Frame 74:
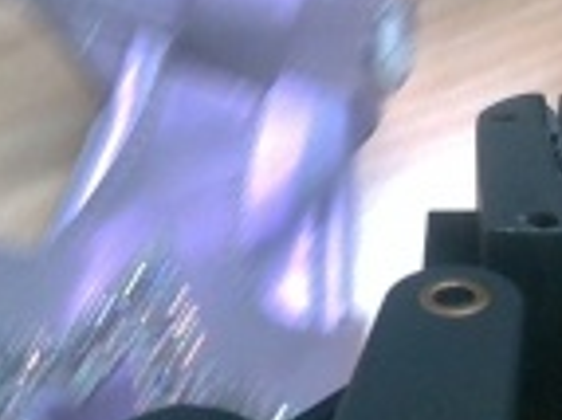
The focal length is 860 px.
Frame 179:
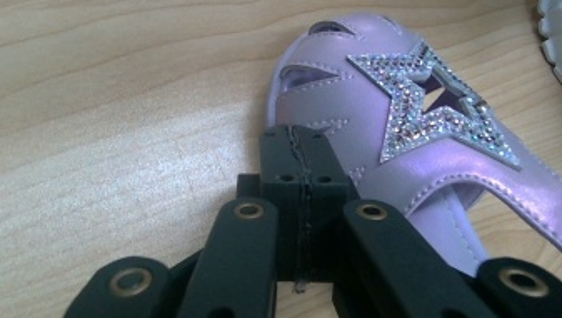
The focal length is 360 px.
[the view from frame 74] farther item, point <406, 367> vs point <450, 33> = point <450, 33>
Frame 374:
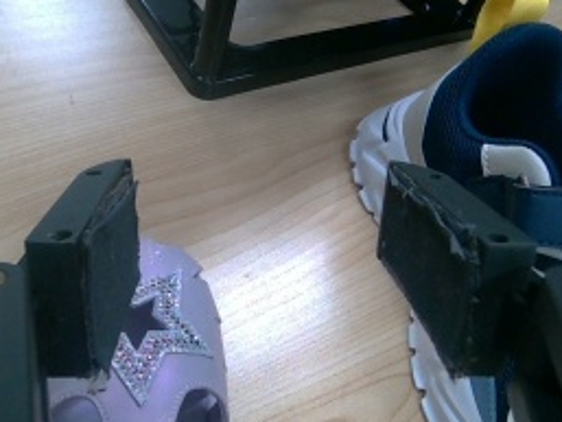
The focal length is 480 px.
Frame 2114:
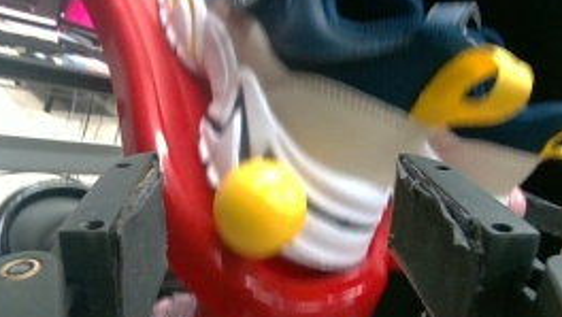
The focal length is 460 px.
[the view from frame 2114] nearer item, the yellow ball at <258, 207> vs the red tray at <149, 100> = yellow ball
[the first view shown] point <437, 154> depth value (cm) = 20.3
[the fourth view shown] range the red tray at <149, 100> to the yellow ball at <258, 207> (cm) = 7.7
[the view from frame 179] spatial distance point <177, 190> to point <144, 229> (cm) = 1.6
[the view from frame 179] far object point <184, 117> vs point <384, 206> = point <184, 117>
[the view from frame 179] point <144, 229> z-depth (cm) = 10.7
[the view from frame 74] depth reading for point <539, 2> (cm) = 23.5
